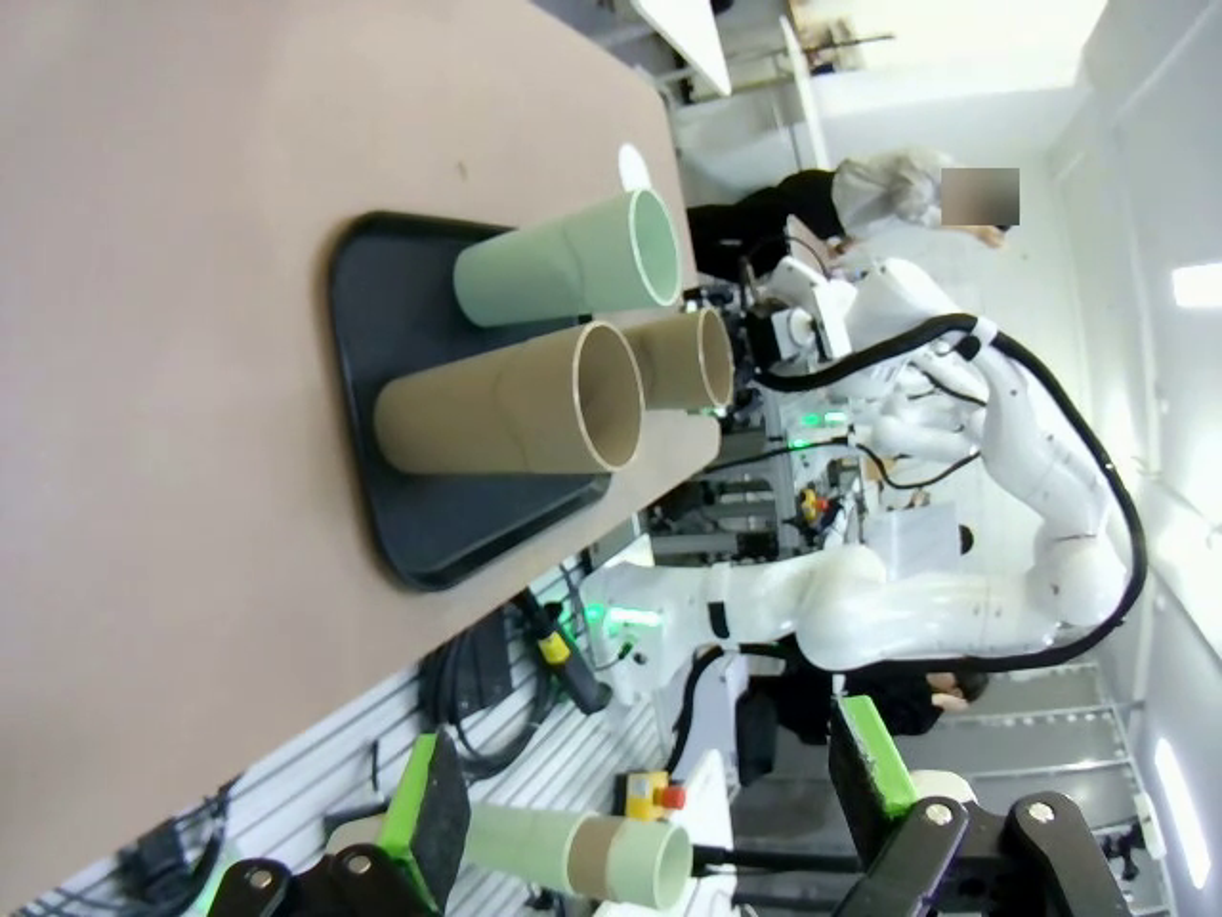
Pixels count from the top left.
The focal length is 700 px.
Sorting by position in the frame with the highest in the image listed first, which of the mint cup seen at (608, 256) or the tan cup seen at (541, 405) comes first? The mint cup.
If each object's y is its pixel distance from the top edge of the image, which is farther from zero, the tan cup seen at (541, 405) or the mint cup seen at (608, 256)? The tan cup.
